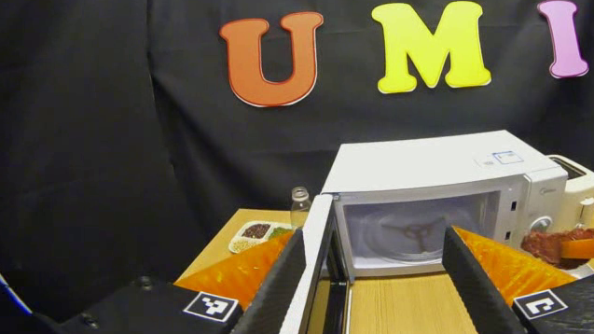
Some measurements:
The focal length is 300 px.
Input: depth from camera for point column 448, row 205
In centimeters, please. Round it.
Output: 59 centimeters.
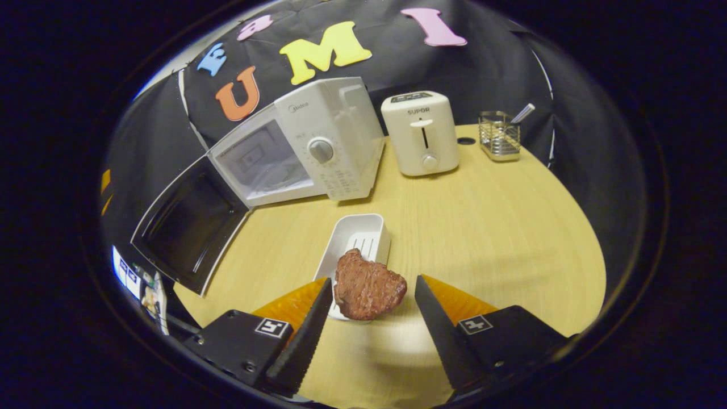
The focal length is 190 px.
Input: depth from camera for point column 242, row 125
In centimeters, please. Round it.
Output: 27 centimeters.
